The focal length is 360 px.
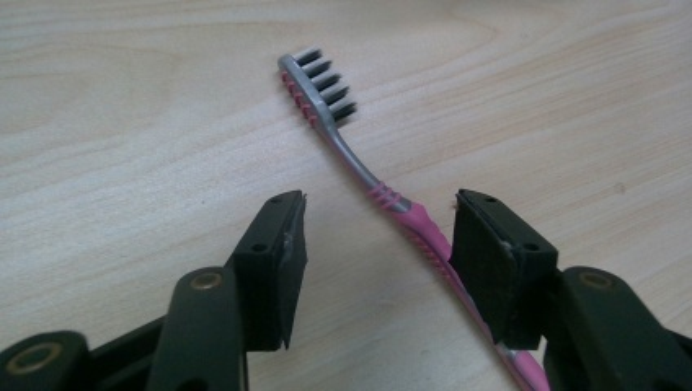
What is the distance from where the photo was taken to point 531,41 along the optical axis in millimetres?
165

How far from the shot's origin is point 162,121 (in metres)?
0.121

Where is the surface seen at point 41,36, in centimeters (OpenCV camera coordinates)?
(-9.9, -5.2, 11.5)

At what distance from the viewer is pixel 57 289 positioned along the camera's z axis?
0.108 meters

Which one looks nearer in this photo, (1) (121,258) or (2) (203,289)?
(2) (203,289)

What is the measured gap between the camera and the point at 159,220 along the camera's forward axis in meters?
0.118

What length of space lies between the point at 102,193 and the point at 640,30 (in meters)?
0.258

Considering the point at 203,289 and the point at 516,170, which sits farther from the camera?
the point at 516,170

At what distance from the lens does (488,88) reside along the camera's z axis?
0.514 feet

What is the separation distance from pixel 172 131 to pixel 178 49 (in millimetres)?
30

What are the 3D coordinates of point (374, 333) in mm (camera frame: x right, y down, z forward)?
(11, 51, 132)

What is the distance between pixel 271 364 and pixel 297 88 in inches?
3.82

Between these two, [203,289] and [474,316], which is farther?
[474,316]

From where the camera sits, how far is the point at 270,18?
0.441 feet

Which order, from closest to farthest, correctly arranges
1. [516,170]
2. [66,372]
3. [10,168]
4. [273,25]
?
[66,372]
[10,168]
[273,25]
[516,170]

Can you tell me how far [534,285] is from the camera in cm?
7.1

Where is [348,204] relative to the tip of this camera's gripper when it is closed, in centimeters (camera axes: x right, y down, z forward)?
(-0.9, -0.4, 2.1)

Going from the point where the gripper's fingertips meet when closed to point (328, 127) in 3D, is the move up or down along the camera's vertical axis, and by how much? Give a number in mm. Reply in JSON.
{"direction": "up", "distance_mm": 32}

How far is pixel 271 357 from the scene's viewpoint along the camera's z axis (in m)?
0.122

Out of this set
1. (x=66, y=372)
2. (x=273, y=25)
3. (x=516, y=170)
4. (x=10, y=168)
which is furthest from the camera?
(x=516, y=170)

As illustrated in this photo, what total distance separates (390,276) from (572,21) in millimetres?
154

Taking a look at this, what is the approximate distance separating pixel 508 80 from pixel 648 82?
8.7cm

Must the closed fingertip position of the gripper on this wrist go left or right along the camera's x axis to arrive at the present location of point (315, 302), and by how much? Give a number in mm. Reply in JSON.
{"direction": "left", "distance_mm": 21}

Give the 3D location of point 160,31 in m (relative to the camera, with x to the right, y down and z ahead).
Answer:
(-0.065, -0.058, 0.124)

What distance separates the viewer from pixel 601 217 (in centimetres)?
16.6

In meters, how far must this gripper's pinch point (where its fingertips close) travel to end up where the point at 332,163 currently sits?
0.033

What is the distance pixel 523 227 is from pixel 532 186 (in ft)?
0.299
